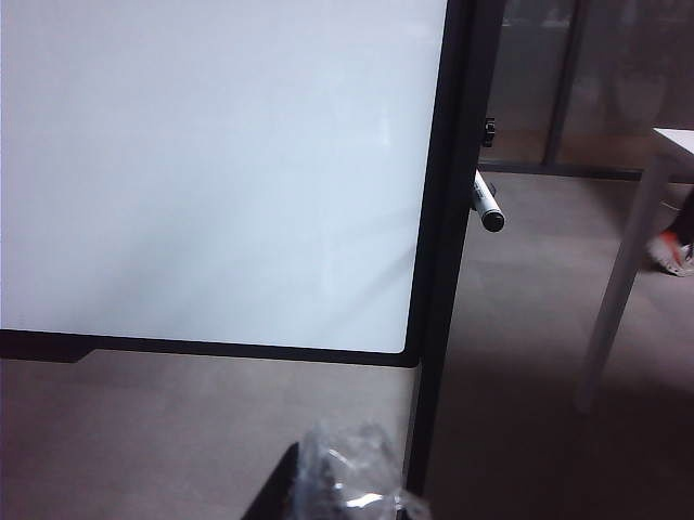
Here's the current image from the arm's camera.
* **the whiteboard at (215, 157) from gripper fingertips:** 34.4 cm
